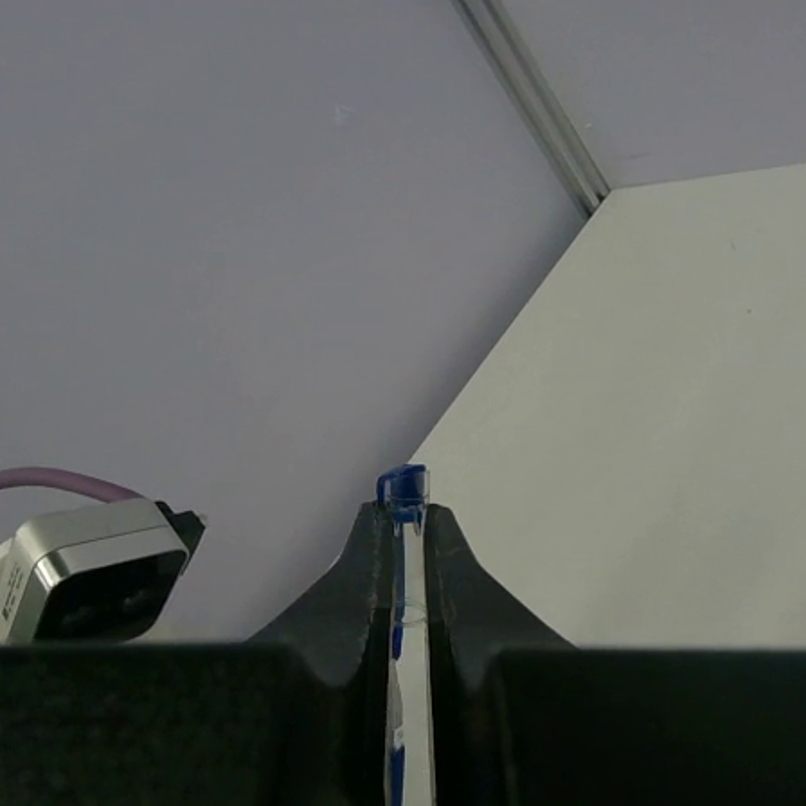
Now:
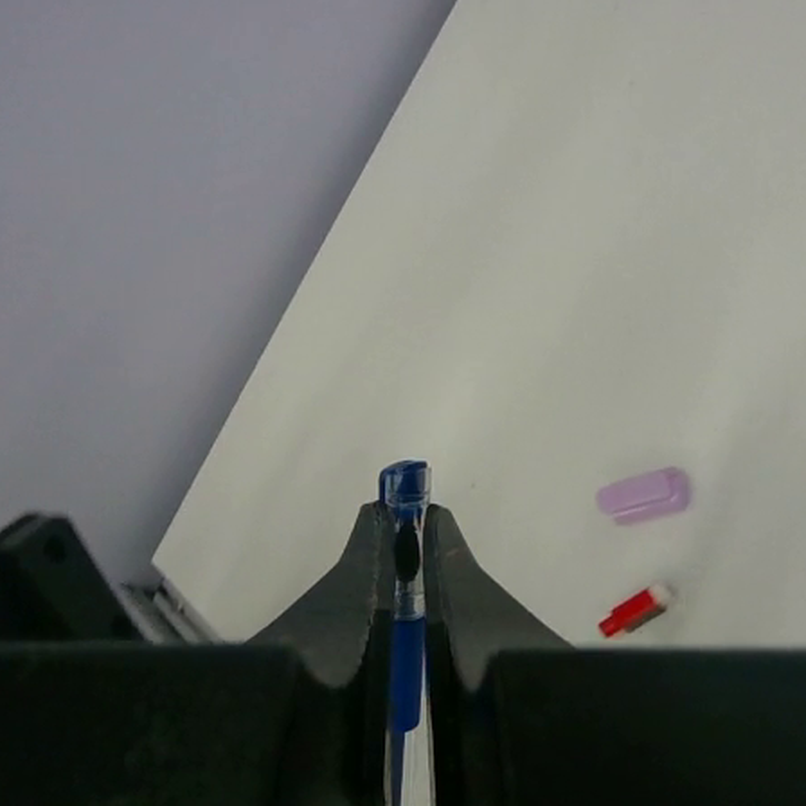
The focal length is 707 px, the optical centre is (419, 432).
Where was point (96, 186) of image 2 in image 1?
[251, 347]
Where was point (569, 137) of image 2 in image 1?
[686, 351]
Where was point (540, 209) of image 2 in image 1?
[656, 411]
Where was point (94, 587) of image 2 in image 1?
moved
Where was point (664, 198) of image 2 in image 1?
[782, 412]
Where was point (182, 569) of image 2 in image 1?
hidden
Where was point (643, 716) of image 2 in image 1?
on the gripper
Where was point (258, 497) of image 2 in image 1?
hidden
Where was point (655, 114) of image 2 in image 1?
[771, 338]
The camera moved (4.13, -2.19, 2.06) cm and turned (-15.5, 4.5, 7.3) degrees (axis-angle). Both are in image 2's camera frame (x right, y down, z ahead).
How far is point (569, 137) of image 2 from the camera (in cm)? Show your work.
Match in image 1: (686, 351)
Lens distortion: small
Without the rotation = (686, 351) rotated by (15.5, -4.5, -7.3) degrees = (616, 119)
Parallax in x = 616 - 569 = 47 px
Pixels from centre = 616 - 419 = 197 px
Depth = (focal length * move right - pixels from centre * move ahead) / parallax = (707 * 4.13 - 197 * 2.06) / 47 = (2919.91 - 405.82) / 47 = 2514.09 / 47 = 53.5 cm
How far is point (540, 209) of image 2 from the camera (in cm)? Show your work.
Match in image 1: (656, 411)
Lens distortion: small
Without the rotation = (656, 411) rotated by (15.5, -4.5, -7.3) degrees = (589, 188)
Parallax in x = 589 - 540 = 49 px
Pixels from centre = 589 - 419 = 170 px
Depth = (focal length * move right - pixels from centre * move ahead) / parallax = (707 * 4.13 - 170 * 2.06) / 49 = (2919.91 - 350.2) / 49 = 2569.71 / 49 = 52.4 cm
